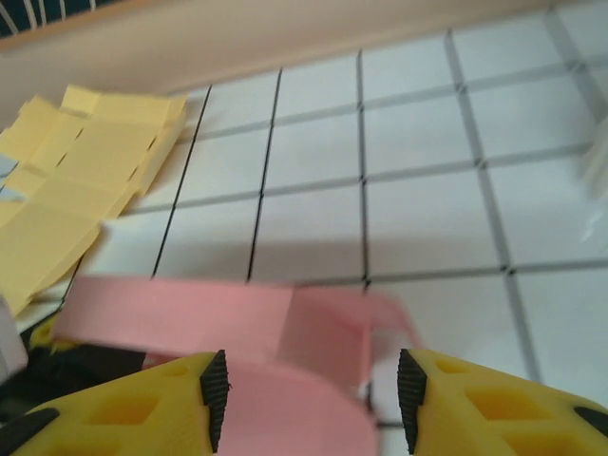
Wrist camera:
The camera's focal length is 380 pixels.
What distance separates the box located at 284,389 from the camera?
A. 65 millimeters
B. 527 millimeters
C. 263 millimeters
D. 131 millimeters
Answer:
C. 263 millimeters
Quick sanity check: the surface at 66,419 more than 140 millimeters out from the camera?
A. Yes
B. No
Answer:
B. No
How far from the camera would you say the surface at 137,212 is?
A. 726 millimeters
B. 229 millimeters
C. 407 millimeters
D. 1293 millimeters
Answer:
C. 407 millimeters
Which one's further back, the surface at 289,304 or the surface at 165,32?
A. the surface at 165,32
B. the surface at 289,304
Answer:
A. the surface at 165,32
